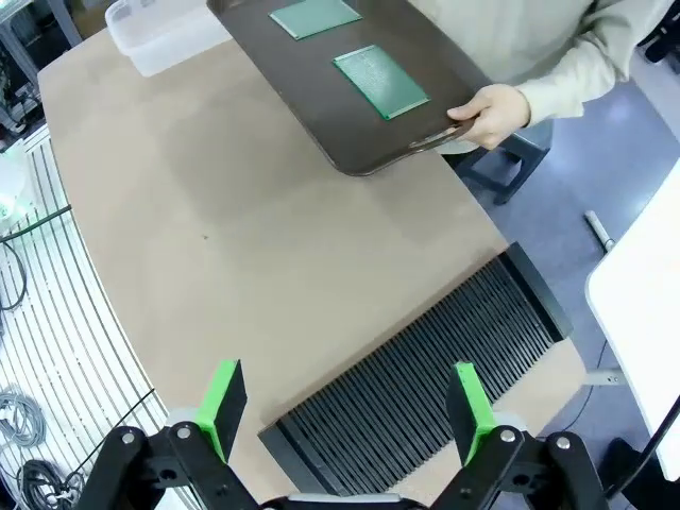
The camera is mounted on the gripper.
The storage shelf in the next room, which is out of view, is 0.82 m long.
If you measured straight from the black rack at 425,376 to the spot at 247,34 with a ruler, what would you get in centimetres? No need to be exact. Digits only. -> 56
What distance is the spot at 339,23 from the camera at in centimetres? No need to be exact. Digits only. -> 49
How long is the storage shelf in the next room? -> 0.82 m
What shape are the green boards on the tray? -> The green boards are flat and rectangular.
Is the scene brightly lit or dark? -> The scene is brightly lit.
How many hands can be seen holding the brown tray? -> One hand can be seen holding the tray.
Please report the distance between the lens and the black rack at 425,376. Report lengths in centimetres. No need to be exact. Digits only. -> 53
